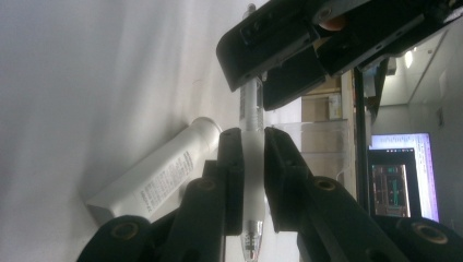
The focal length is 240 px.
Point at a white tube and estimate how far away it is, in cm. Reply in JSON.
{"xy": [133, 195], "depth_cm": 10.7}
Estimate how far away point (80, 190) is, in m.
0.11
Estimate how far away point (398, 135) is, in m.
3.37
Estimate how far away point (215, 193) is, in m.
0.06
